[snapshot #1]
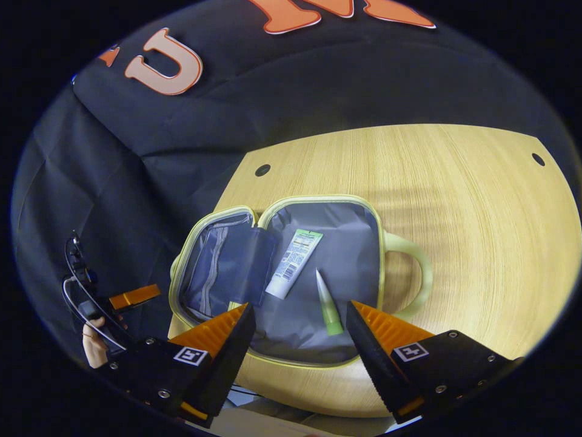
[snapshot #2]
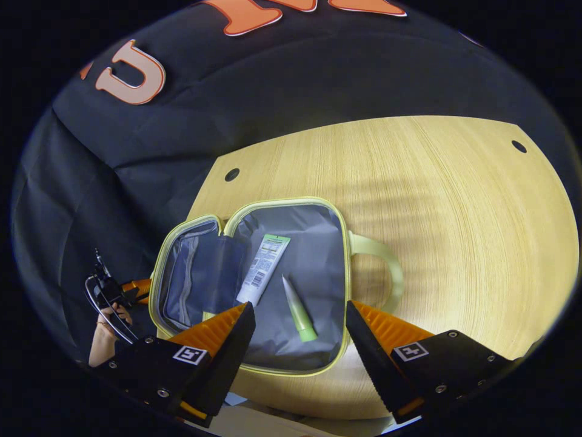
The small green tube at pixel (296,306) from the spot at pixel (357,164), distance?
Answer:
34.0 centimetres
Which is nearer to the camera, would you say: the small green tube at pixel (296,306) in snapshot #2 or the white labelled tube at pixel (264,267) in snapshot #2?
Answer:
The small green tube
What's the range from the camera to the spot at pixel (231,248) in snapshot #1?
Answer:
41.9 centimetres
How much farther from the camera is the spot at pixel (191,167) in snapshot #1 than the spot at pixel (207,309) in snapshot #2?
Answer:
40.5 centimetres
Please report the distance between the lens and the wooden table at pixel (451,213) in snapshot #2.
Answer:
25.6 centimetres
